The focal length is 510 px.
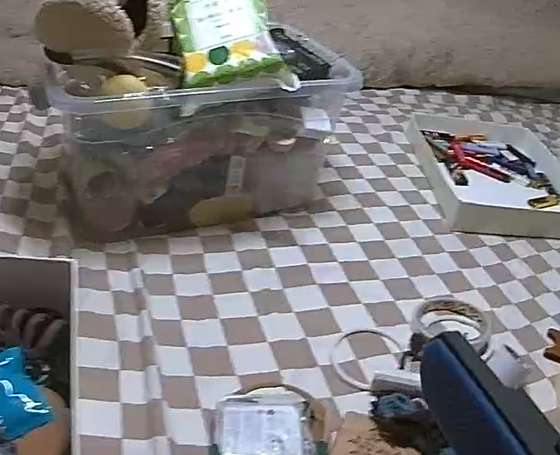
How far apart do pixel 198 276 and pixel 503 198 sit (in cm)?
52.3

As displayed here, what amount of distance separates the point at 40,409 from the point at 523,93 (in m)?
1.28

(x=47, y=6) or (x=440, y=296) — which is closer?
(x=47, y=6)

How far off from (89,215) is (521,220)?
600mm

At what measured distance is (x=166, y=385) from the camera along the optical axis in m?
0.43

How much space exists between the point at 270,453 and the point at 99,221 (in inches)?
14.18

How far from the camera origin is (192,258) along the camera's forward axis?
59.5 centimetres

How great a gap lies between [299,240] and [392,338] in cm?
18.9

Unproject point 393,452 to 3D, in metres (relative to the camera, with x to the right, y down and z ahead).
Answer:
(0.097, 0.184, 0.384)

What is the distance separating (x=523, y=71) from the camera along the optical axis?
1153 mm

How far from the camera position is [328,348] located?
49.7 cm

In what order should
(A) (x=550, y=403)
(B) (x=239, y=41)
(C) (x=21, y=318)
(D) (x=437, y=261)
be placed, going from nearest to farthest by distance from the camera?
1. (C) (x=21, y=318)
2. (A) (x=550, y=403)
3. (B) (x=239, y=41)
4. (D) (x=437, y=261)

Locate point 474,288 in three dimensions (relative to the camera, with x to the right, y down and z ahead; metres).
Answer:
(0.243, 0.077, 0.601)

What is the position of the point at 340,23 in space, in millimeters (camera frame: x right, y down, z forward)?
(148, -458, 1093)

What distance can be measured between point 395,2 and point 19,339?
112.4cm

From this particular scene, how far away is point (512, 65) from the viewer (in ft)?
3.75

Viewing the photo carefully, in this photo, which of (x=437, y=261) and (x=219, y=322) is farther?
(x=437, y=261)

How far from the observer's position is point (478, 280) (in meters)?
0.62

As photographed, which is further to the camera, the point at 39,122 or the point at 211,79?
the point at 39,122

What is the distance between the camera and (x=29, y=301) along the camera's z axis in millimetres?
379

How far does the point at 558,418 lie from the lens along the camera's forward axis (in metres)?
0.43

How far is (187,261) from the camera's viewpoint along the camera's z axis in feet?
1.94

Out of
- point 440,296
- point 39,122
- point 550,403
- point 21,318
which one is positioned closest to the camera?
point 21,318
